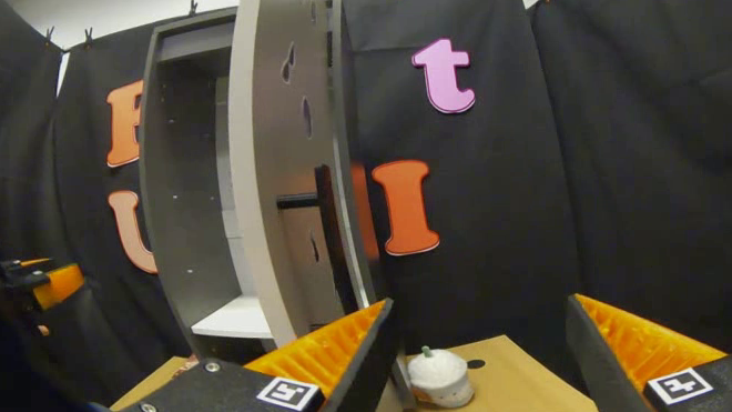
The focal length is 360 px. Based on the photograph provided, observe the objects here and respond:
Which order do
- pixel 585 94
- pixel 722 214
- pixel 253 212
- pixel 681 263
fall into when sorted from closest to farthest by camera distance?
pixel 253 212 → pixel 722 214 → pixel 681 263 → pixel 585 94

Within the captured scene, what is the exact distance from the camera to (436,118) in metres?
1.146

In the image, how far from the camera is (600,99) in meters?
0.914

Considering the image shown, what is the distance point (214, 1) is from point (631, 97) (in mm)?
2076

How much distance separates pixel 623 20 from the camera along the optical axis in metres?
0.703

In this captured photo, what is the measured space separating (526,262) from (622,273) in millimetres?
341

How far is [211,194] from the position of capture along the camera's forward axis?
2.768ft

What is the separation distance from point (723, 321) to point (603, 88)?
0.915 meters

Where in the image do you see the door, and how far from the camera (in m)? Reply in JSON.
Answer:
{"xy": [277, 121], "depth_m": 0.242}

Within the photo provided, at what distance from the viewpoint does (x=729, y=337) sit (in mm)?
502

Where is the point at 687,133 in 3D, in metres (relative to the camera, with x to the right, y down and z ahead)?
(0.784, -0.171, 0.597)

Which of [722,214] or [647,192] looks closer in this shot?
[722,214]

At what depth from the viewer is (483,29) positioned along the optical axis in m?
1.135

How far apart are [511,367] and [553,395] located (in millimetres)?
228

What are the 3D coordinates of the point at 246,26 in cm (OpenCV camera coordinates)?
(-8.2, -11.6, 18.6)

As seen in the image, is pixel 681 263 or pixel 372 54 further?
pixel 372 54

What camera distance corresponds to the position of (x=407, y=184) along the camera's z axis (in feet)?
3.762

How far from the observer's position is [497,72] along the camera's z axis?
44.48 inches
